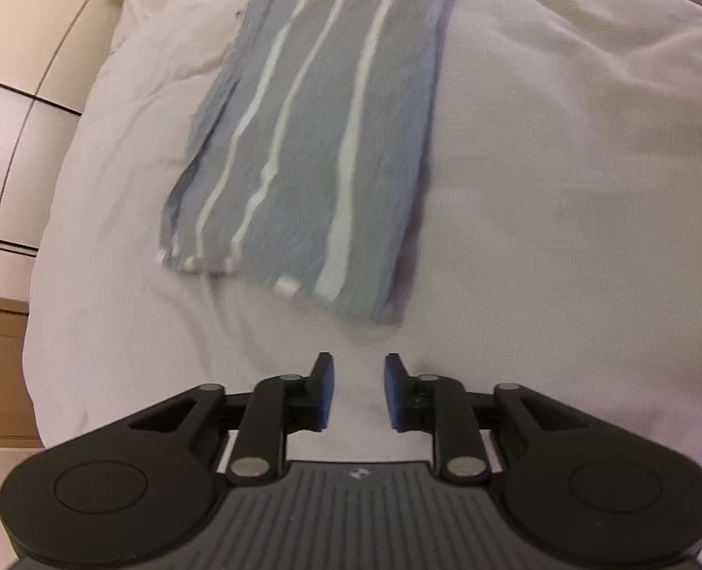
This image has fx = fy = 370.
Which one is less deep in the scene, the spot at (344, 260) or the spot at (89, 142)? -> The spot at (344, 260).
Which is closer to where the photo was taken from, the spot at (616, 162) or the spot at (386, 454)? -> The spot at (616, 162).
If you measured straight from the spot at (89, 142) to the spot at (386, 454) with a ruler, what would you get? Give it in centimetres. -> 83.3 centimeters.
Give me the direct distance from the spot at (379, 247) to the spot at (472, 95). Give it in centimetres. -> 10.2 centimeters.
